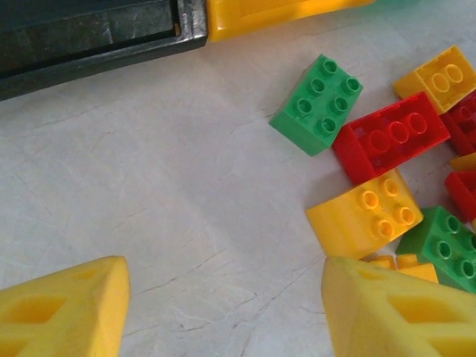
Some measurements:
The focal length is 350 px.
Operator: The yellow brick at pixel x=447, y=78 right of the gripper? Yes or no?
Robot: Yes
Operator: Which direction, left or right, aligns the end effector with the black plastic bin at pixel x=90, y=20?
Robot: left
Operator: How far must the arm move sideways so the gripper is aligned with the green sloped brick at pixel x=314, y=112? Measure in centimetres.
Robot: right: 4.8
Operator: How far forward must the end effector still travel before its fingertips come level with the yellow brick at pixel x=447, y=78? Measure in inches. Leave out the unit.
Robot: 5.9
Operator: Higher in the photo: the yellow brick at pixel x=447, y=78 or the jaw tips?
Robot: The yellow brick at pixel x=447, y=78
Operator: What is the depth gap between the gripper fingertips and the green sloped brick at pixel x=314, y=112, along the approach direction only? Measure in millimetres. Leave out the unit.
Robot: 107
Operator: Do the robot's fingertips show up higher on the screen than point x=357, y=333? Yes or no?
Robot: Yes
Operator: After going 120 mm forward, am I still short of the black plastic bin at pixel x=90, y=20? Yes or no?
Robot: No
